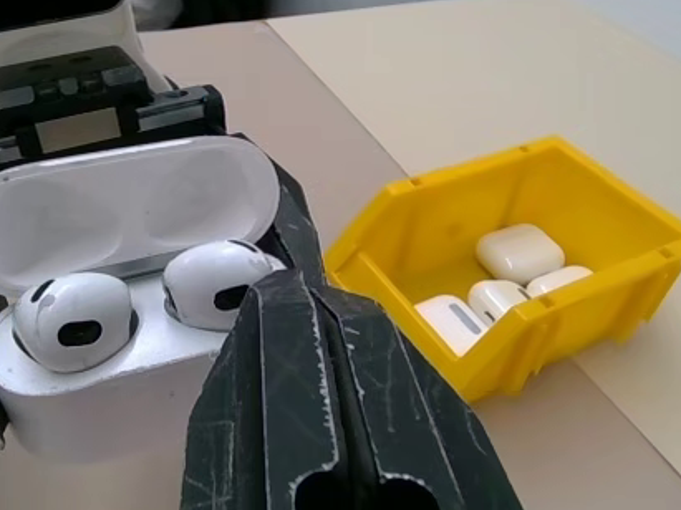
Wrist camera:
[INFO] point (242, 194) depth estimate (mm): 117
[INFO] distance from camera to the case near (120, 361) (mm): 101
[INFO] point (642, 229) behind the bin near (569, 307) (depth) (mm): 73
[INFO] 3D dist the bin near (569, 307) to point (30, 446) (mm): 263
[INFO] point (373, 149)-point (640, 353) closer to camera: point (640, 353)
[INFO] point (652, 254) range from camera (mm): 355
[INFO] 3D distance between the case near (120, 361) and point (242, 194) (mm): 37
